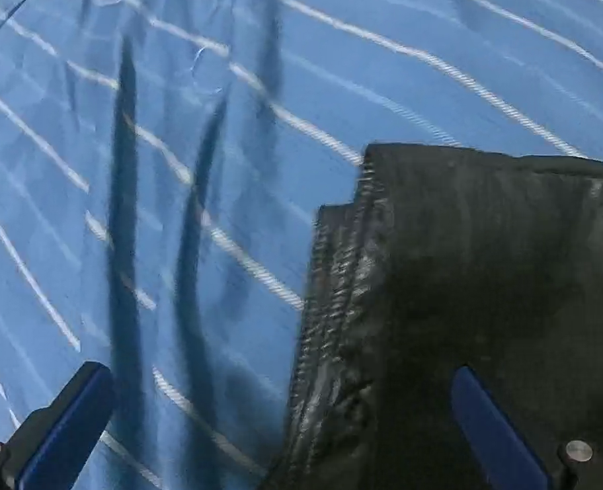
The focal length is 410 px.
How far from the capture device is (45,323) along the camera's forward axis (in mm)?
192

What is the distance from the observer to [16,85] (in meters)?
0.255

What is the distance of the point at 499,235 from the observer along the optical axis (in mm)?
134

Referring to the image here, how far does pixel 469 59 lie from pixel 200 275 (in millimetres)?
176

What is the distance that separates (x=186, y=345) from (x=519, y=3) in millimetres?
266

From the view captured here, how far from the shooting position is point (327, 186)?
0.184 m

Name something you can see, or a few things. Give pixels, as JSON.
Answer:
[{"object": "black leather jacket", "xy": [510, 273]}]

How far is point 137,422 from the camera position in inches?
6.41

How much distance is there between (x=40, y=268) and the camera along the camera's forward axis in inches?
7.96

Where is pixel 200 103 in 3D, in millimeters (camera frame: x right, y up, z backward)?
(-53, 76, -203)

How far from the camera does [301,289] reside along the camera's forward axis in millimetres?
172

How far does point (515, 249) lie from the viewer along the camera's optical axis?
0.132 m

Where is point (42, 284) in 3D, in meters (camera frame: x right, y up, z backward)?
(-0.148, -0.023, -0.199)

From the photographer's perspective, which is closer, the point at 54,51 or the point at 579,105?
the point at 579,105

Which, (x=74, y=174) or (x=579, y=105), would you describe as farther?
(x=74, y=174)

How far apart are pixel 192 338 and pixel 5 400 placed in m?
0.141

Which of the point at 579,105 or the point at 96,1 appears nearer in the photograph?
the point at 579,105

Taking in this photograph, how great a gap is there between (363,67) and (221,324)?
0.478 ft
